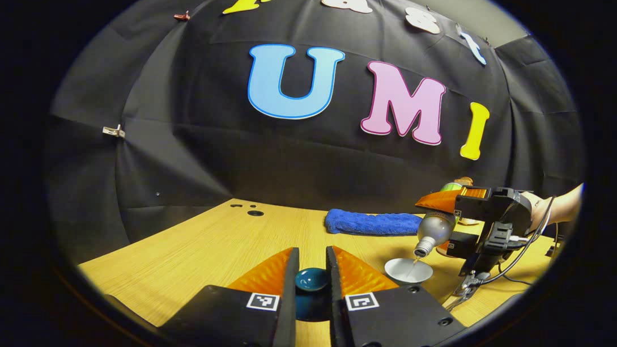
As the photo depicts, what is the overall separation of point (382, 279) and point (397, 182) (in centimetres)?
68.6

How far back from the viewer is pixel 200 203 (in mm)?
667

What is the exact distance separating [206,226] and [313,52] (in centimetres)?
73.1

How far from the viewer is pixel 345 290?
7.5 cm

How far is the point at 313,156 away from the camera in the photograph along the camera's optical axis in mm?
659

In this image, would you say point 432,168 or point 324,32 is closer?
point 324,32

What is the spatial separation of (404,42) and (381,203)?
0.855 m

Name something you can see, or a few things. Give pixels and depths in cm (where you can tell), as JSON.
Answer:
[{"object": "tilted water bottle", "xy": [430, 232]}, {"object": "wooden table", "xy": [200, 253], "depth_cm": 26.1}, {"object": "dark teal teacup lid", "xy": [312, 279], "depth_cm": 10.5}, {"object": "folded blue towel", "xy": [372, 222], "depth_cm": 53.5}, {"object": "white-lined teacup", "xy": [408, 270]}]

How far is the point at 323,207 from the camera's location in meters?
0.718

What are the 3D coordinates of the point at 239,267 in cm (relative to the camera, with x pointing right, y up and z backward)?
(-11.7, -18.0, -25.4)

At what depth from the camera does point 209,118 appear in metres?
0.576

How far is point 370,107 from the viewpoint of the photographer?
0.615m

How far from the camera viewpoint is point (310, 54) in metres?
0.544

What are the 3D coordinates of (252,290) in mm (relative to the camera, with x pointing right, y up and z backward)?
(-30, -69, -74)

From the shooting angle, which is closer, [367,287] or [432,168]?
[367,287]

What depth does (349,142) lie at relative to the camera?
2.123 ft

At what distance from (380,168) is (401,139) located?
162 millimetres

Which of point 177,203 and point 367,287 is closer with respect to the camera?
point 367,287
